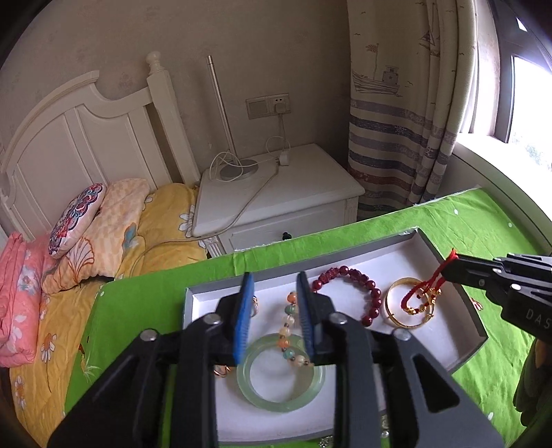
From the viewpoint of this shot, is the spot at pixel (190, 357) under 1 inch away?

nope

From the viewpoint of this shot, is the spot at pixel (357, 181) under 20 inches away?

nope

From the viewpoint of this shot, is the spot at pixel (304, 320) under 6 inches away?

yep

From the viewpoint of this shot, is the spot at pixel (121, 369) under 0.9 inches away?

nope

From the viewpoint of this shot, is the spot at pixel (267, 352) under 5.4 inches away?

nope

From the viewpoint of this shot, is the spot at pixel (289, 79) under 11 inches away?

nope

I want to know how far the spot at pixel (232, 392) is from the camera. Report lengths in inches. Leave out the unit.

6.0

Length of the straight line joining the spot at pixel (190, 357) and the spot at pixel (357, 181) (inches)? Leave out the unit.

28.5

